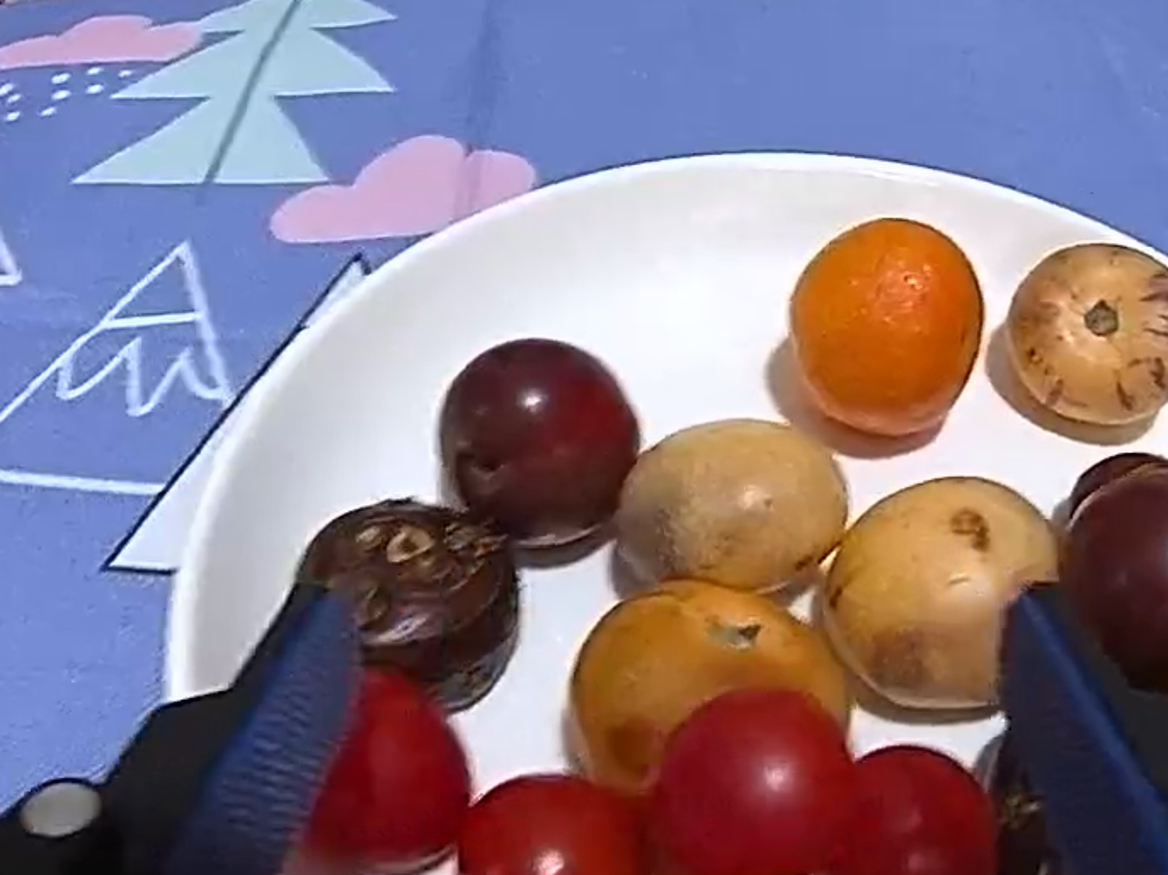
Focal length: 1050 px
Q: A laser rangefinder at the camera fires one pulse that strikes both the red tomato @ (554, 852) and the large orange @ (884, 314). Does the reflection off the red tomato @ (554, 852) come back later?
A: no
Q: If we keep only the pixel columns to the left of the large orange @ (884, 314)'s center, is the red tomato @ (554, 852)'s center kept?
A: yes
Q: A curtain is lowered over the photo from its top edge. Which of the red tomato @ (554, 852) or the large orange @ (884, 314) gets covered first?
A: the large orange
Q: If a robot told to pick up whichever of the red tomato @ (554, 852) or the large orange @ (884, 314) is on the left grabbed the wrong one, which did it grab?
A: the large orange
